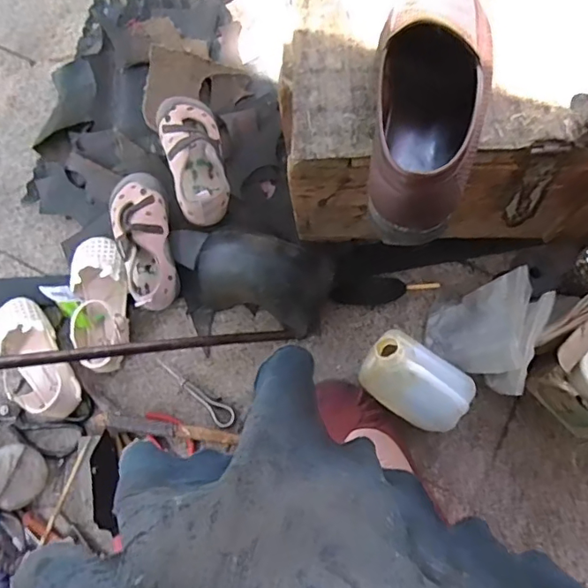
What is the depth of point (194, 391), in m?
0.701
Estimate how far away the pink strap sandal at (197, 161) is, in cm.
72.0
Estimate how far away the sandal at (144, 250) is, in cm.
70.7
